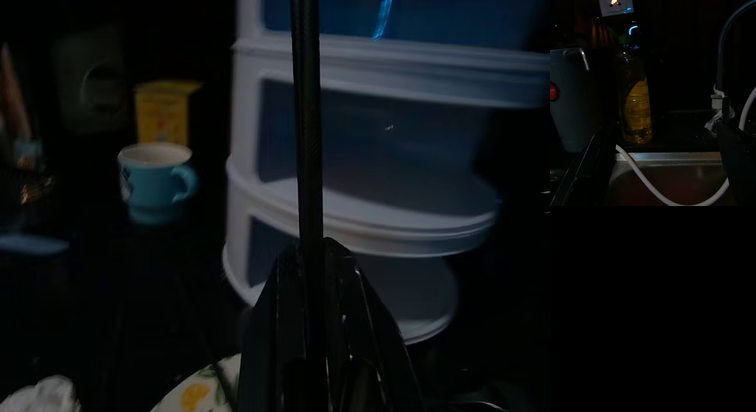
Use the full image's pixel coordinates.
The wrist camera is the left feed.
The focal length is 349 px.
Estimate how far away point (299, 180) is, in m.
0.091
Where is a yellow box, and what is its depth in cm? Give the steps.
Location: (165, 112)
Edge pixels: (135, 108), (188, 113)
Apparent size = √((188 − 135)² + (113 − 108)²) = 53 px
Physical size ≈ 7.5 cm
Distance from the camera = focal length × physical size ÷ apparent size = 349 × 7.5 ÷ 53 = 49.4 cm
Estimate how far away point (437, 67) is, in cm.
20.1
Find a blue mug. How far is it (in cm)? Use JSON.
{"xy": [156, 182], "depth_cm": 40.2}
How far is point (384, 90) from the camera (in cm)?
20.8
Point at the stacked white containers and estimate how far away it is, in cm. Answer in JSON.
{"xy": [369, 215], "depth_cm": 25.6}
